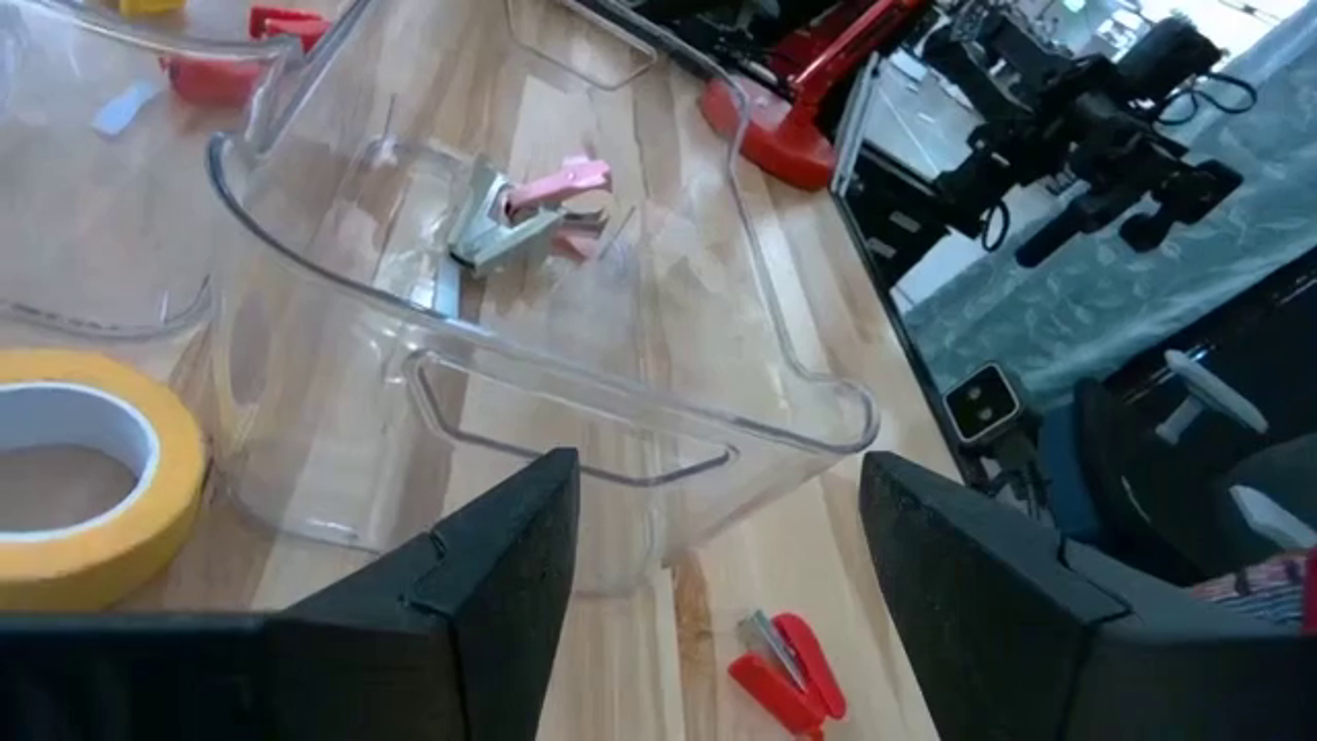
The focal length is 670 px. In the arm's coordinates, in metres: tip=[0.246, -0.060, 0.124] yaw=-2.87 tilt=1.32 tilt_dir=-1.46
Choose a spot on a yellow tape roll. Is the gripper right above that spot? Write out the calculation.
Yellow tape roll: pixel (79, 400)
Spot straight below the gripper: below the picture
Error right in the picture ≈ -0.125 m
Error up in the picture ≈ 0.057 m
Picture right, in the arm's axes = (cos(yaw), sin(yaw)) = (cos(-2.87), sin(-2.87)) = (-0.963, -0.268)
Picture up, in the arm's axes = (-sin(yaw), cos(yaw)) = (0.268, -0.963)
Move = error right · picture right + error up · picture up = -0.125 · (-0.963, -0.268) + 0.057 · (0.268, -0.963) = (0.136, -0.021) m
Target = tip + move = (0.246, -0.060) + (0.136, -0.021) = (0.382, -0.081) m
Length of the move = √(0.136² + (-0.021)²) = 0.138 m
Lined up (within 0.02 m)? 0.138 ≥ 0.02, so no
